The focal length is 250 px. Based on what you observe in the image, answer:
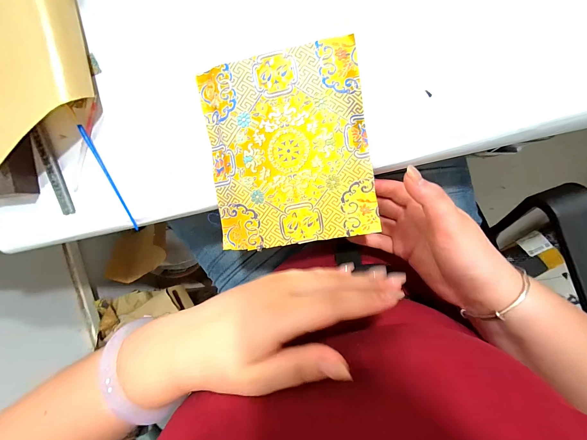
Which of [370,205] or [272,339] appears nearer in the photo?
[272,339]

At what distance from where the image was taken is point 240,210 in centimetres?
25.8

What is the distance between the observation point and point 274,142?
0.815 feet

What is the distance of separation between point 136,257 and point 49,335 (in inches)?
9.80

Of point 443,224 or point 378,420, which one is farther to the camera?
point 443,224

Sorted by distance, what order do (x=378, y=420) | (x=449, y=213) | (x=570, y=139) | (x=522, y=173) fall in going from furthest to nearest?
1. (x=522, y=173)
2. (x=570, y=139)
3. (x=449, y=213)
4. (x=378, y=420)

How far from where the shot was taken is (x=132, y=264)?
697 millimetres

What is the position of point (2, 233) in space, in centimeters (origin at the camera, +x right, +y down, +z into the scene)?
(-34.9, 1.7, 29.8)

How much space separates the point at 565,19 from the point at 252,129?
1.278 ft

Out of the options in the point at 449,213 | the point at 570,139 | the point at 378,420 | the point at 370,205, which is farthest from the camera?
the point at 570,139

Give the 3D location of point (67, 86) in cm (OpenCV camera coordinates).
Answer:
(-22.3, -13.2, 24.5)

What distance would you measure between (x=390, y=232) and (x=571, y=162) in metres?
1.36

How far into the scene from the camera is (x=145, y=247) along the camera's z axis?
72.2 cm

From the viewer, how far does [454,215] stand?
20.4cm

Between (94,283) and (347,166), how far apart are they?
78.3 cm

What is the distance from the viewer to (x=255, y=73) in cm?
24.3

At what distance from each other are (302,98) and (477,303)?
0.813 ft

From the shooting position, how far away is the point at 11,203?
0.946 ft

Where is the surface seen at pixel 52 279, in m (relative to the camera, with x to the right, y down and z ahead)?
(-0.577, 0.142, 0.596)

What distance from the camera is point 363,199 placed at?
246mm

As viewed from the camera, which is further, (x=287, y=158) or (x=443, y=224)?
(x=287, y=158)

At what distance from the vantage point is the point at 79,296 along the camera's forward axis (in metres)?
0.66

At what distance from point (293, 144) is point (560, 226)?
1.326 feet
